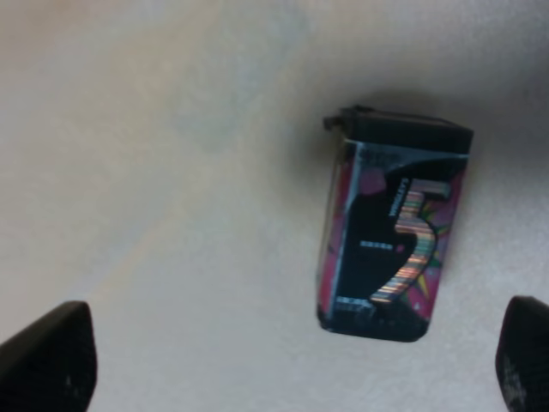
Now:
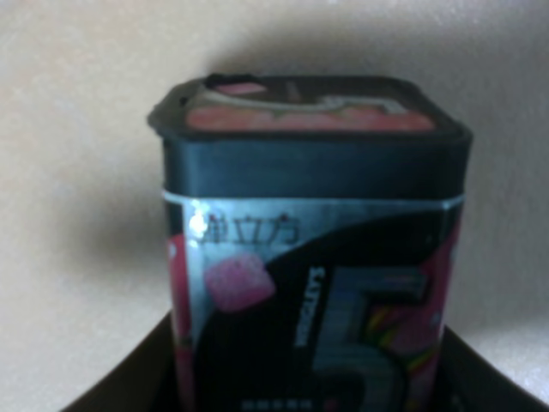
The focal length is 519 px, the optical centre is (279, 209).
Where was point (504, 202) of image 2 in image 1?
[507, 170]
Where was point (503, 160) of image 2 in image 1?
[504, 147]
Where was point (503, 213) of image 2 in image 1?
[507, 176]
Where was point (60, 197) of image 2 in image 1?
[272, 172]
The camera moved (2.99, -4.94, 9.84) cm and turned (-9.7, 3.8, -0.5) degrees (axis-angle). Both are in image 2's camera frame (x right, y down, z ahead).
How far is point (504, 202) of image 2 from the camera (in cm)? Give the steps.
In image 1: (507, 170)
Lens distortion: small
Corrected for the turn = (507, 170) rotated by (9.7, -3.8, 0.5) degrees = (473, 84)
Shift in y = 84 − 202 = -118 px
Pixels from centre = 84 − 209 = -125 px
Depth = (focal length × move down − pixels from centre × move ahead) / shift = (519 × (-4.94) − (-125) × 9.84) / (-118) = (-2563.86 − (-1230)) / (-118) = -1333.86 / (-118) = 11.3 cm
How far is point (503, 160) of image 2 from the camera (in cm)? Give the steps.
In image 1: (504, 147)
Lens distortion: small
Corrected for the turn = (504, 147) rotated by (9.7, -3.8, 0.5) degrees = (472, 60)
Shift in y = 60 − 160 = -100 px
Pixels from centre = 60 − 209 = -149 px
Depth = (focal length × move down − pixels from centre × move ahead) / shift = (519 × (-4.94) − (-149) × 9.84) / (-100) = (-2563.86 − (-1466.16)) / (-100) = -1097.7 / (-100) = 11.0 cm
